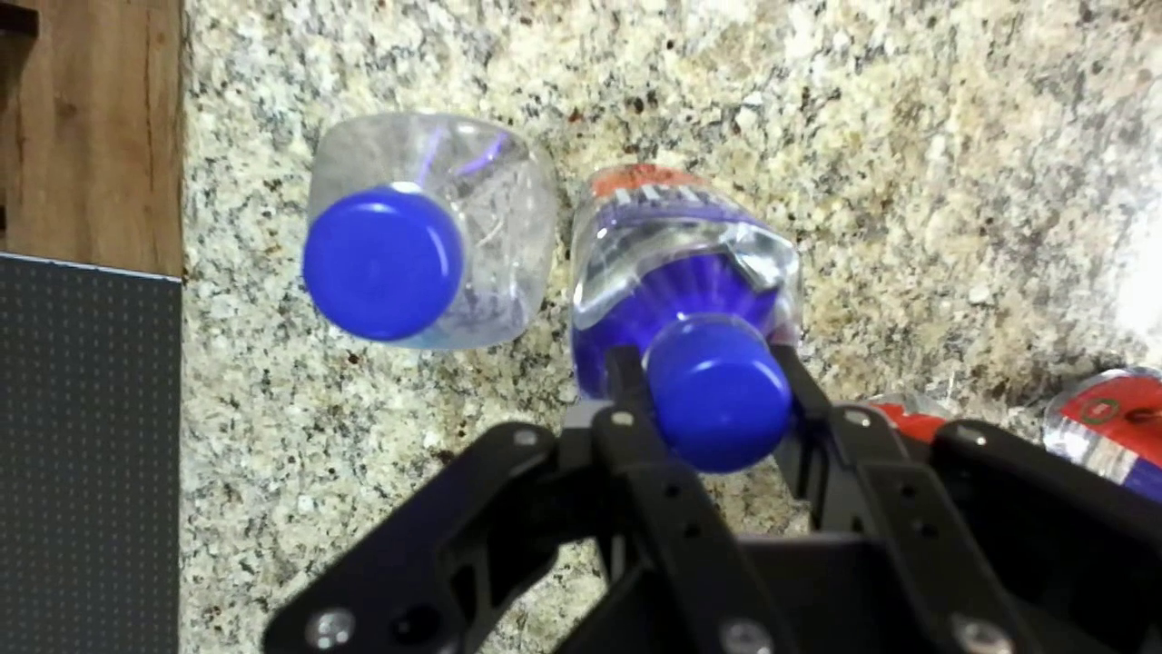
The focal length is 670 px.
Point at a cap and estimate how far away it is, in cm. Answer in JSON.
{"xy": [721, 405], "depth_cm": 13.4}
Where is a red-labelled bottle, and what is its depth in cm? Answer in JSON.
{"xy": [1111, 419], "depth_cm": 29.9}
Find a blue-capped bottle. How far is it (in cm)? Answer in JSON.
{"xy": [682, 237], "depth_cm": 16.5}
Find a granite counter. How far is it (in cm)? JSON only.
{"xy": [927, 163], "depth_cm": 30.6}
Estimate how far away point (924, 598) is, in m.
0.074
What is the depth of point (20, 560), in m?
1.292
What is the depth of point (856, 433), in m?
0.122
